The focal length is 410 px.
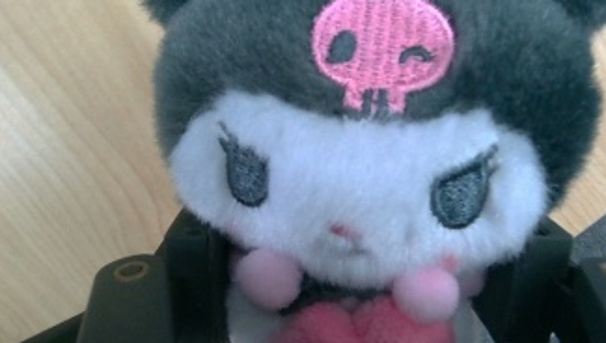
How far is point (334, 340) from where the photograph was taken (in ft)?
0.21

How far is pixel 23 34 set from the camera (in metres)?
0.26

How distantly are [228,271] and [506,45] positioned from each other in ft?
0.19

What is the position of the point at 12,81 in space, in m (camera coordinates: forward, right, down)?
(0.258, -0.184, -0.057)

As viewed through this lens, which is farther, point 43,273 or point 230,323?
point 43,273

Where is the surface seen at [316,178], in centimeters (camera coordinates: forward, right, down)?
(6.0, 0.2, 0.1)

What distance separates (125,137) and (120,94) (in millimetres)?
28

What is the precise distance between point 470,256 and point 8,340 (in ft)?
1.06

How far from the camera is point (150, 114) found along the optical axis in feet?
0.88

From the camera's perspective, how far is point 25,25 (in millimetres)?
255

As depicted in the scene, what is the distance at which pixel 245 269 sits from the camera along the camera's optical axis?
2.78 inches

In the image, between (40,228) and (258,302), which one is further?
(40,228)

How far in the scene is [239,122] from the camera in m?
0.06

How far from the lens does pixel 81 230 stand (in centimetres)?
27.1

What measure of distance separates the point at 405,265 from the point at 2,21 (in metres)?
0.30

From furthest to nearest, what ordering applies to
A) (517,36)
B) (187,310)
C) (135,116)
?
(135,116) > (187,310) > (517,36)

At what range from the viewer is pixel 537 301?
0.07 metres

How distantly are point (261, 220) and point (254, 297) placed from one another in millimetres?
15

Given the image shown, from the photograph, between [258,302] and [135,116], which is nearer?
[258,302]

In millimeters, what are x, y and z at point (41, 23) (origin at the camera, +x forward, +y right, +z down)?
(256, -164, -93)

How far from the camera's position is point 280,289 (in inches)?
2.70

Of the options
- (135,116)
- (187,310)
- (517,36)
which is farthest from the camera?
(135,116)
